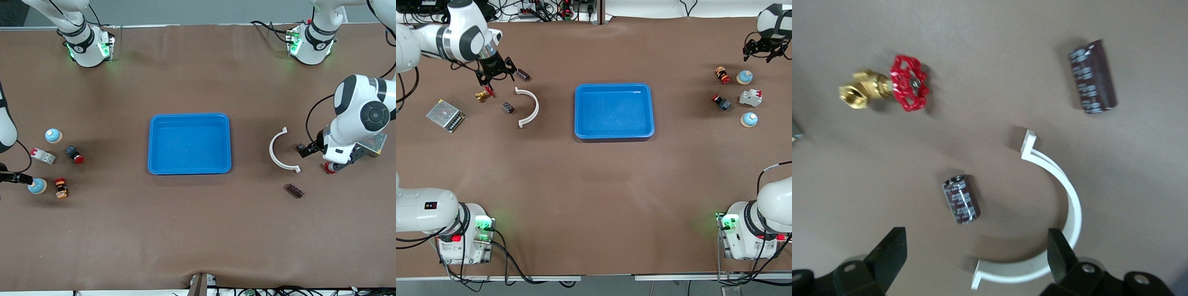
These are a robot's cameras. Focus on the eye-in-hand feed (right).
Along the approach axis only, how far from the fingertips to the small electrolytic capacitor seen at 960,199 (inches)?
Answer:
about 3.5 inches
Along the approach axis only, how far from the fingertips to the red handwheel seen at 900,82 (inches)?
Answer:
about 1.9 inches
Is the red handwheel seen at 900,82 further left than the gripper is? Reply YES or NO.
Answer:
YES
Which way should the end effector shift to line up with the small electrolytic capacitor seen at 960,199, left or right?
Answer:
left
